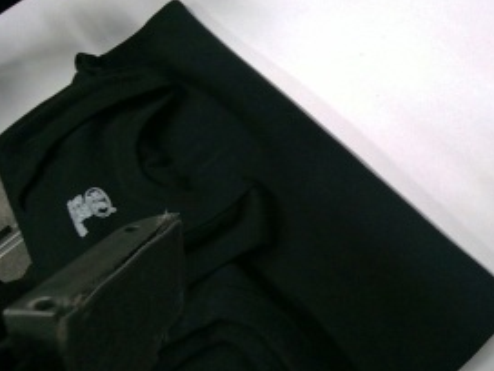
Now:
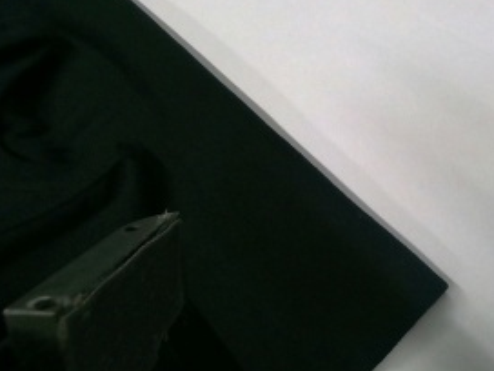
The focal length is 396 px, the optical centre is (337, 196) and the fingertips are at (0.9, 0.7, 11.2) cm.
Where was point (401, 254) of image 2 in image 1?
[481, 276]
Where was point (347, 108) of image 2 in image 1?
[430, 157]
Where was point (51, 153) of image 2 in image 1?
[180, 180]
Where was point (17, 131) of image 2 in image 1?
[150, 161]
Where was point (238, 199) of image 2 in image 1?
[343, 225]
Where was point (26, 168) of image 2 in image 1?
[163, 191]
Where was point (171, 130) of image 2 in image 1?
[282, 167]
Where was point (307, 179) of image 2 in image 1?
[400, 212]
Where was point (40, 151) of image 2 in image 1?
[171, 178]
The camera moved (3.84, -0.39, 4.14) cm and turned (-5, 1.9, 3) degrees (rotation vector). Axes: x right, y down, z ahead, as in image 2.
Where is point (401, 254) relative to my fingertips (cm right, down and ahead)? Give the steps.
In image 1: (481, 276)
Lens distortion: small
With the camera's turn undone = (481, 276) rotated by (5, -1.9, -3) degrees = (468, 233)
Parallax in x = 468 - 401 = 67 px
Pixels from centre = 468 - 337 = 131 px
Depth = (focal length * move right - pixels from centre * move ahead) / parallax = (396 * 3.84 - 131 * 4.14) / 67 = (1520.64 - 542.34) / 67 = 978.3 / 67 = 14.6 cm
Right of the camera = (x - centre x) * depth / focal length = (401 - 337) * 14.6 / 396 = 2.4 cm
Down from the camera = (y - centre y) * depth / focal length = (254 - 196) * 14.6 / 396 = 2.1 cm
Offset = (right, down, depth) - fingertips = (2.4, 2.1, 14.6) - (0.9, 0.7, 11.2) = (1.5, 1.4, 3.4) cm
Between the fingers? no
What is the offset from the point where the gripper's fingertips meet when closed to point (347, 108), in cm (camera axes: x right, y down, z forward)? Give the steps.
In image 1: (430, 157)
Lens distortion: small
With the camera's turn undone = (430, 157) rotated by (5, -1.9, -3) degrees = (414, 118)
Parallax in x = 414 - 347 = 67 px
Pixels from centre = 414 - 337 = 77 px
Depth = (focal length * move right - pixels from centre * move ahead) / parallax = (396 * 3.84 - 77 * 4.14) / 67 = (1520.64 - 318.78) / 67 = 1201.86 / 67 = 17.9 cm
Right of the camera = (x - centre x) * depth / focal length = (347 - 337) * 17.9 / 396 = 0.5 cm
Down from the camera = (y - centre y) * depth / focal length = (108 - 196) * 17.9 / 396 = -4.0 cm
Offset = (right, down, depth) - fingertips = (0.5, -4.0, 17.9) - (0.9, 0.7, 11.2) = (-0.4, -4.7, 6.7) cm
Between the fingers? no
